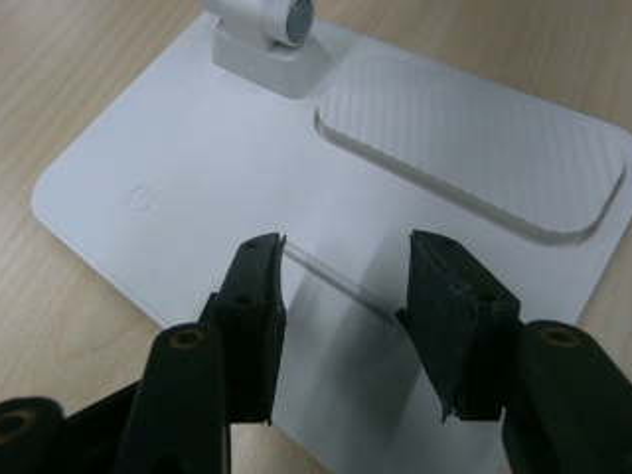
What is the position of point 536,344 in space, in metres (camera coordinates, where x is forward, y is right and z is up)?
(0.063, 0.032, -0.016)

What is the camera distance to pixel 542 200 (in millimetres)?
115

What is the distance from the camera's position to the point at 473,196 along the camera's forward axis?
0.12 meters

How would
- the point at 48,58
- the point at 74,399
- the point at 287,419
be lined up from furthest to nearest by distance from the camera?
the point at 48,58
the point at 74,399
the point at 287,419

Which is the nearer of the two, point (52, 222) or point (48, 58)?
point (52, 222)

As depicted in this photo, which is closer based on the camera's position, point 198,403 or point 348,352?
point 198,403

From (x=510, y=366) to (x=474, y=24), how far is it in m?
0.16

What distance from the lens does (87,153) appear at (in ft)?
0.51

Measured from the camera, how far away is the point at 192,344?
0.07 m

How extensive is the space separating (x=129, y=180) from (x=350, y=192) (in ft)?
0.25

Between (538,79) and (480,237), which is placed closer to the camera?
(480,237)

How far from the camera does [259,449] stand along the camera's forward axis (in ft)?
0.38

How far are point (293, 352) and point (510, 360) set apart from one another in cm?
5.9

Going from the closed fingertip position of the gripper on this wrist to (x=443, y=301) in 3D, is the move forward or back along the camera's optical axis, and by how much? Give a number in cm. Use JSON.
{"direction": "back", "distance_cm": 3.5}

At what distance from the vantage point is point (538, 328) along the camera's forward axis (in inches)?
2.63

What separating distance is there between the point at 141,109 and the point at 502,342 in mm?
149

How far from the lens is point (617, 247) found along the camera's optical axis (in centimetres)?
12.6

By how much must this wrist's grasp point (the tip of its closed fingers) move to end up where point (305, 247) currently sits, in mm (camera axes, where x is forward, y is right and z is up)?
(12, -12, 4)

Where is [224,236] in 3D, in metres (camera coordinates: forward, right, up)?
(0.132, -0.028, 0.000)

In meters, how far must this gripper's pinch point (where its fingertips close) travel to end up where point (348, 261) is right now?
0.008

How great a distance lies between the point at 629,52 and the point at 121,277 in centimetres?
19.6

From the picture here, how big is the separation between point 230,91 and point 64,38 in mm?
121

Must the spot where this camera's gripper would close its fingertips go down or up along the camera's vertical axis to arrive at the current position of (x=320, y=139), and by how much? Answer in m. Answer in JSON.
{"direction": "up", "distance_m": 0.040}

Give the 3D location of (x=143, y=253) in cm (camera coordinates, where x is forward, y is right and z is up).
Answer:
(13.4, -5.4, -0.5)

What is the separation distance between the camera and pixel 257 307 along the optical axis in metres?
0.07

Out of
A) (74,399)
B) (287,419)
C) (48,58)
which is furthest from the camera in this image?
(48,58)

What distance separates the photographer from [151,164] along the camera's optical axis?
0.15 meters
